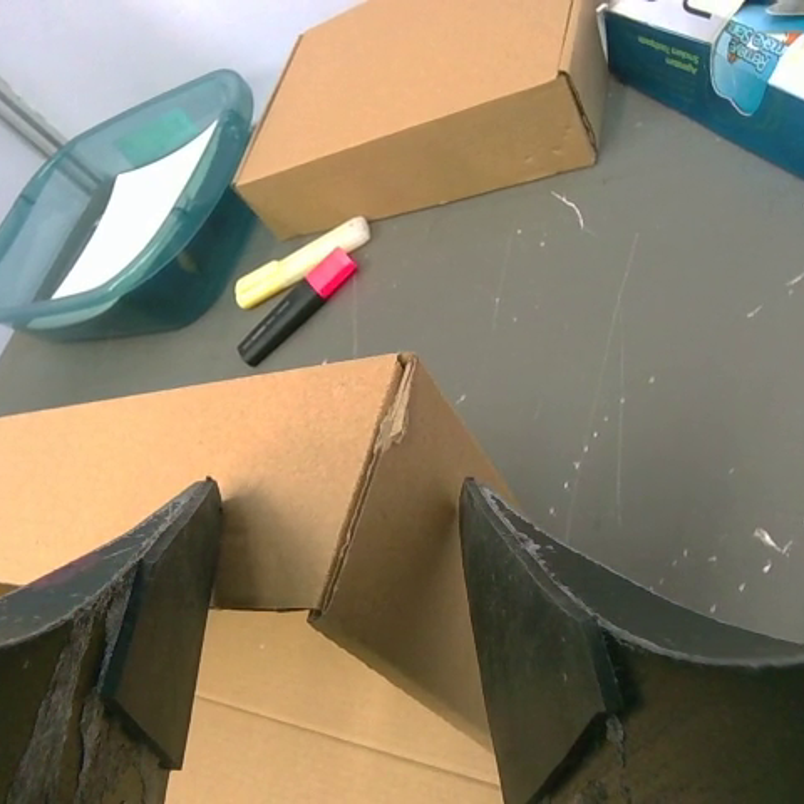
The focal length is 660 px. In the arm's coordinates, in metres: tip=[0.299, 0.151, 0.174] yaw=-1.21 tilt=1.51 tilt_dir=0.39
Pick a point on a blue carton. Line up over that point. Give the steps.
Blue carton: at (789, 79)
Spot straight below the gripper: (343, 496)
Error right in the picture ≈ 0.160 m
Error up in the picture ≈ 0.220 m
Picture right, in the arm's axes = (cos(yaw), sin(yaw)) = (cos(-1.21), sin(-1.21)) = (0.353, -0.936)
Picture up, in the arm's axes = (-sin(yaw), cos(yaw)) = (0.936, 0.353)
Move = error right · picture right + error up · picture up = 0.160 · (0.353, -0.936) + 0.220 · (0.936, 0.353) = (0.262, -0.072) m
New position = tip + move = (0.299, 0.151) + (0.262, -0.072) = (0.561, 0.079) m
Length of the move = √(0.262² + (-0.072)²) = 0.272 m
Lined up before the move (within 0.02 m)? 0.272 ≥ 0.02, so no
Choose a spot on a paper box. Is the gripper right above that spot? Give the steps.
Paper box: at (414, 104)
Spot straight below the gripper: (343, 496)
Error right in the picture ≈ -0.014 m, ignoring height (the point only appears right of the landing spot because of the viewpoint)
Error up in the picture ≈ 0.329 m
Picture right, in the arm's axes = (cos(yaw), sin(yaw)) = (cos(-1.21), sin(-1.21)) = (0.353, -0.936)
Picture up, in the arm's axes = (-sin(yaw), cos(yaw)) = (0.936, 0.353)
Move = error right · picture right + error up · picture up = -0.014 · (0.353, -0.936) + 0.329 · (0.936, 0.353) = (0.303, 0.129) m
New position = tip + move = (0.299, 0.151) + (0.303, 0.129) = (0.602, 0.280) m
Length of the move = √(0.303² + 0.129²) = 0.329 m
Lined up (within 0.02 m)? 0.329 ≥ 0.02, so no
